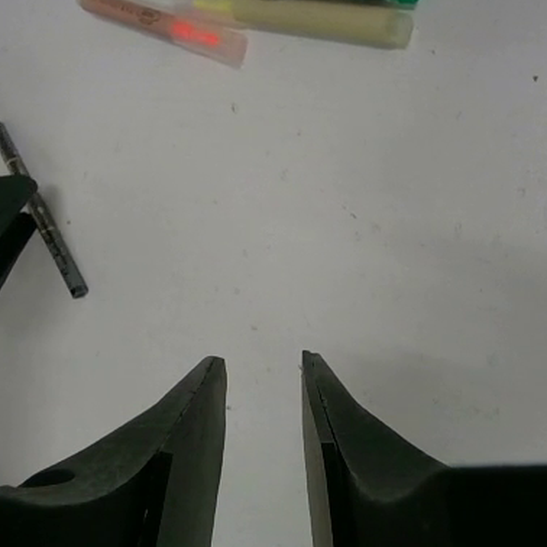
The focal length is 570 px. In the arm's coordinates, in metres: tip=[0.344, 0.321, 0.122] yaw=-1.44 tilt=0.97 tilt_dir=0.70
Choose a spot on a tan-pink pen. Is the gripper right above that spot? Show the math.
Tan-pink pen: pixel (217, 42)
Going straight down, the gripper lands at: (419, 319)
Offset right in the picture: about -0.091 m
Offset up in the picture: about 0.120 m
Picture right, in the arm's axes = (cos(yaw), sin(yaw)) = (cos(-1.44), sin(-1.44)) = (0.130, -0.991)
Picture up, in the arm's axes = (-sin(yaw), cos(yaw)) = (0.991, 0.130)
Move = offset right * picture right + offset up * picture up = -0.091 * (0.130, -0.991) + 0.120 * (0.991, 0.130) = (0.107, 0.106) m
New position = tip + move = (0.344, 0.321) + (0.107, 0.106) = (0.451, 0.427) m
Length of the move = sqrt(0.107^2 + 0.106^2) = 0.151 m
Lined up (within 0.02 m)? 0.151 >= 0.02, so no
